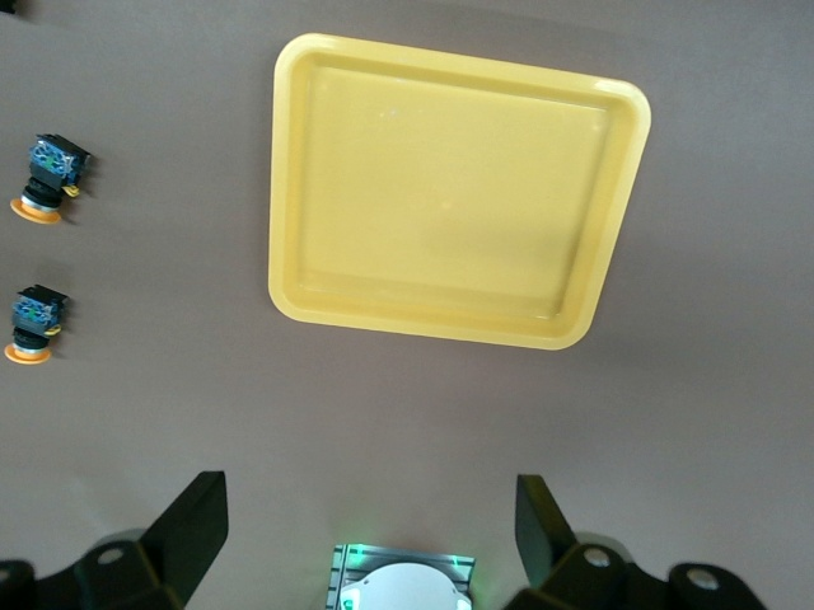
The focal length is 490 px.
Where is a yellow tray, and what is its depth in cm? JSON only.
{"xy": [293, 191], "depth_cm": 46.6}
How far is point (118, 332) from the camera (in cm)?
53.9
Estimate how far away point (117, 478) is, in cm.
61.8
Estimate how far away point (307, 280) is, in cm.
51.6
